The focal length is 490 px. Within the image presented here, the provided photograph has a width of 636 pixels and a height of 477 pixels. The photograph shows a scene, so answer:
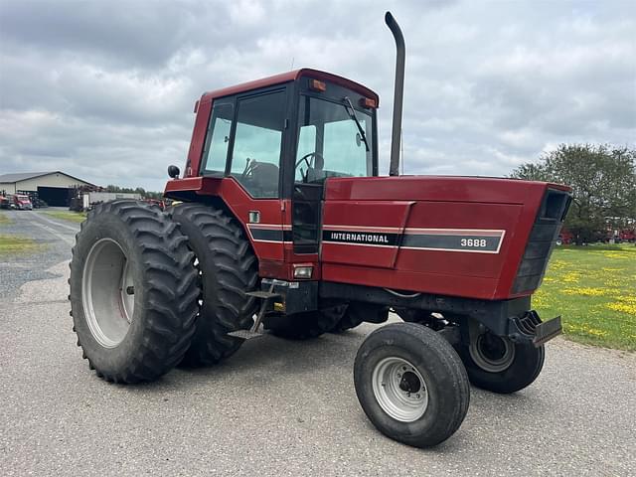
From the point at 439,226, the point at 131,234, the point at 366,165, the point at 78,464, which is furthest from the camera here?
the point at 366,165

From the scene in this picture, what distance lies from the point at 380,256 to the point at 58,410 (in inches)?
106

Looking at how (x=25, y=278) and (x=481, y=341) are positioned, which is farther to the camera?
(x=25, y=278)

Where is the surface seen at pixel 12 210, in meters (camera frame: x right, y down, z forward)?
(-31.46, -2.92, 50.28)

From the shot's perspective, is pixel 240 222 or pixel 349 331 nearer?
pixel 240 222

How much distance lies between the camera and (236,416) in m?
3.66

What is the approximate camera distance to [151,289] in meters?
3.95

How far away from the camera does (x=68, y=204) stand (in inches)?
2709

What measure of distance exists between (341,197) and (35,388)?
119 inches

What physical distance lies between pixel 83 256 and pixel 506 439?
4014mm

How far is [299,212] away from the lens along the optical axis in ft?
13.9

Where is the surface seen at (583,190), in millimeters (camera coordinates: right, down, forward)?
(16517, -2995, 30344)

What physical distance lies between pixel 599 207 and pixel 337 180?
30926 mm

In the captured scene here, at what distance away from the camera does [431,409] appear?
126 inches

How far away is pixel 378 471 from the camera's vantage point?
298cm

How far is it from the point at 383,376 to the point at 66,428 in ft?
7.36

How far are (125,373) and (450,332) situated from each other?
2.68 m

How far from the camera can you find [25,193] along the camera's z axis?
67062 millimetres

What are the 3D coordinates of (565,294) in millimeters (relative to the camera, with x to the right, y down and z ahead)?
(5168, 1170, 10180)

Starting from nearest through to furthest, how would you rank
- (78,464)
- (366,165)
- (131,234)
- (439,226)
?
1. (78,464)
2. (439,226)
3. (131,234)
4. (366,165)

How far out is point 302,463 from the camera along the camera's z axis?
3025 millimetres

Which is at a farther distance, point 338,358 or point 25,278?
point 25,278

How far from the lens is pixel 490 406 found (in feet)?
13.4
